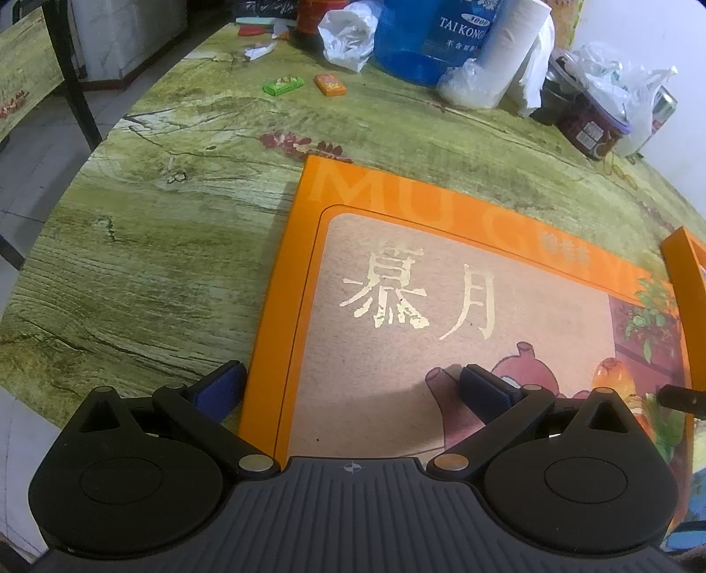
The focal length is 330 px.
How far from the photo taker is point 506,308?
165 millimetres

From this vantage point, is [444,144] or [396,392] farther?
[444,144]

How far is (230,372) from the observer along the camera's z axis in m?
0.121

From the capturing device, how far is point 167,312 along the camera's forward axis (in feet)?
0.549

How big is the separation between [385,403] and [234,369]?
69mm

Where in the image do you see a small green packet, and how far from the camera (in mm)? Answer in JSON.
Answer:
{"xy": [282, 85], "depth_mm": 263}

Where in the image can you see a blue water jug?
(433, 39)

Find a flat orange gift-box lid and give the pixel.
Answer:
(441, 287)

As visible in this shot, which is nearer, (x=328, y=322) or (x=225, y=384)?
(x=225, y=384)

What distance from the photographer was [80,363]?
14.2 cm

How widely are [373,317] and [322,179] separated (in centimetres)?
9.9

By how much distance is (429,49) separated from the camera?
0.268 metres

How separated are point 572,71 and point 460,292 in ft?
1.310

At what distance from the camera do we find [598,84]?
1.018ft

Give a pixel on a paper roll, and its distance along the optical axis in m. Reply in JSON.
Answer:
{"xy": [516, 48], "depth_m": 0.246}

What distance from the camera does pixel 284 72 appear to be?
283 millimetres

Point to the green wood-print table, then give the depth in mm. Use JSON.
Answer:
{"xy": [154, 246], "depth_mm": 183}

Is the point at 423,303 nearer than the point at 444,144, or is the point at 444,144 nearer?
the point at 423,303

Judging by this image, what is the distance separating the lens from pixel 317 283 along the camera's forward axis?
0.552 ft

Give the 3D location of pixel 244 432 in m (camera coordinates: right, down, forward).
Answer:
(-0.045, 0.059, 0.122)

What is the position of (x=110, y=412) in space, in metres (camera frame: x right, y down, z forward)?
(-0.069, 0.035, 0.070)

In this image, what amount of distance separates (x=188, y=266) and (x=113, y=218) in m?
0.079
